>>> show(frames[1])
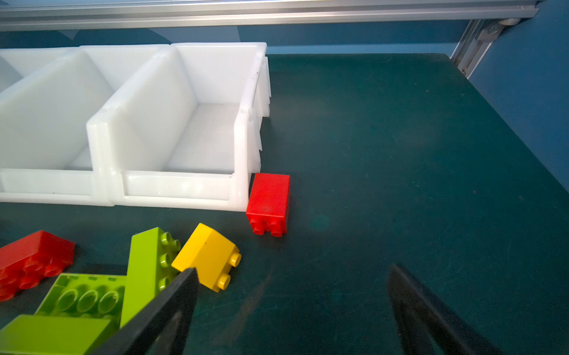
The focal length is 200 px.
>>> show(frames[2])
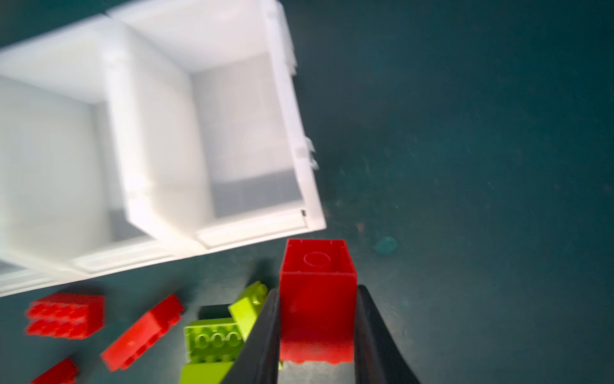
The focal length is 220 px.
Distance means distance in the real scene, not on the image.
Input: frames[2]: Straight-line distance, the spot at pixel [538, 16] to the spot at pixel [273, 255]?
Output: 32.4 cm
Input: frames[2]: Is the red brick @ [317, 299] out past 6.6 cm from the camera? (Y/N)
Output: Y
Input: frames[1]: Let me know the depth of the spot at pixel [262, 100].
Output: 25.6 cm
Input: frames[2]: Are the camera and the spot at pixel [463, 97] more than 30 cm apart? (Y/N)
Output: N
